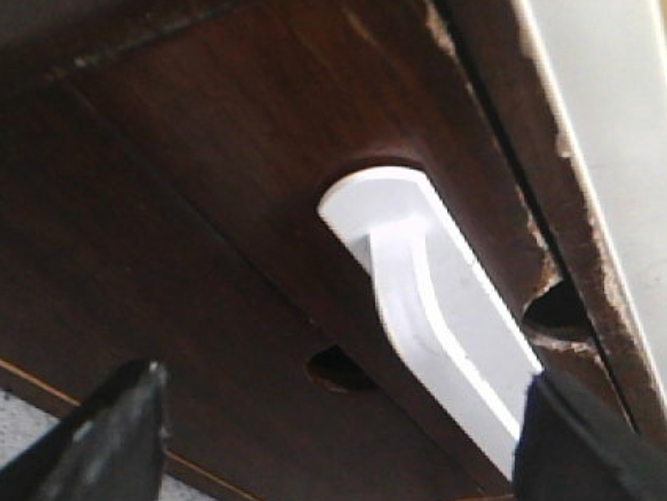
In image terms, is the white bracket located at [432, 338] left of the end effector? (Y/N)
N
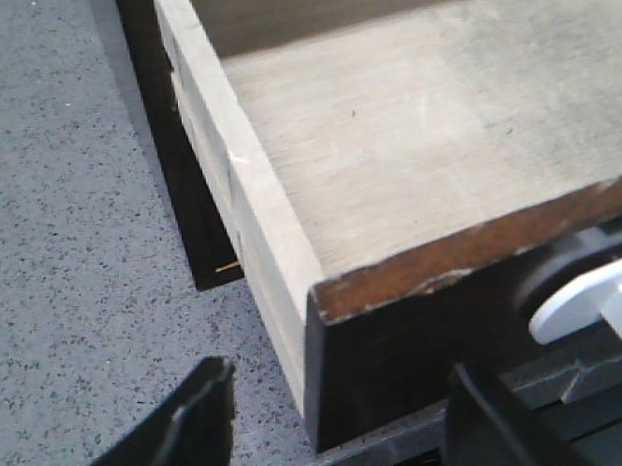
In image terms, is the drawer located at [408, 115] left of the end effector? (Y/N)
N
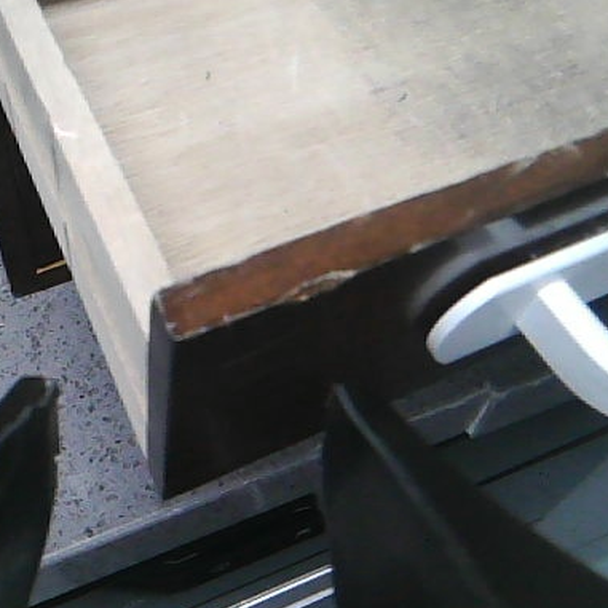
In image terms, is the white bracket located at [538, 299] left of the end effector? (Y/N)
N
